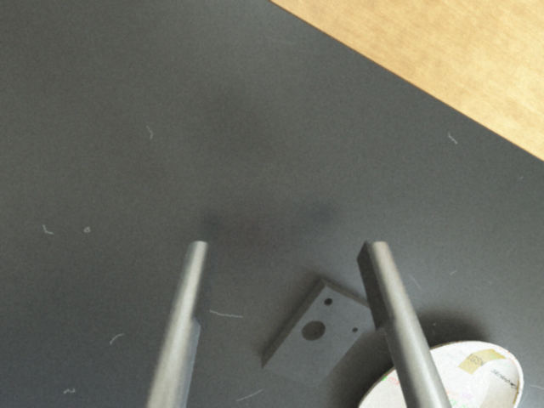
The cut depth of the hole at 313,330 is 0.6 centimeters.
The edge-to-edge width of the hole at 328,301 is 0.6 centimeters.
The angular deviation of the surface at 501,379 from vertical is 63 deg.
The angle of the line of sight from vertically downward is 19 deg.
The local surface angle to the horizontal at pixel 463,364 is 0 deg.
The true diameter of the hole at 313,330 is 1.8 centimeters.
